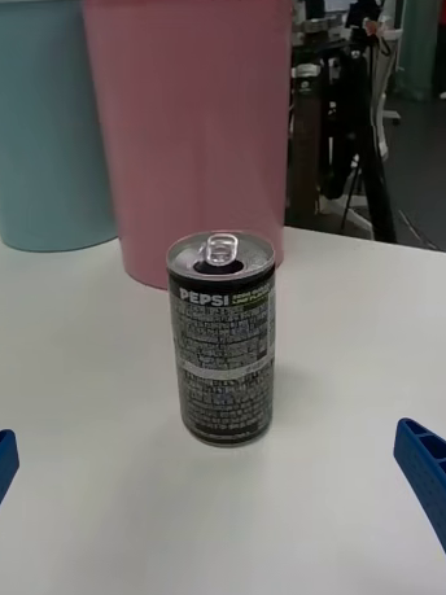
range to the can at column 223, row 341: 23.7 centimetres
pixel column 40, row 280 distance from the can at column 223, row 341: 26.8 centimetres
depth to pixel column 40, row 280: 44.7 centimetres
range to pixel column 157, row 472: 25.7 centimetres
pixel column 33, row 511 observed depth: 23.8 centimetres
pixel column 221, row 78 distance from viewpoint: 33.6 centimetres
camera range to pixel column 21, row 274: 46.1 centimetres
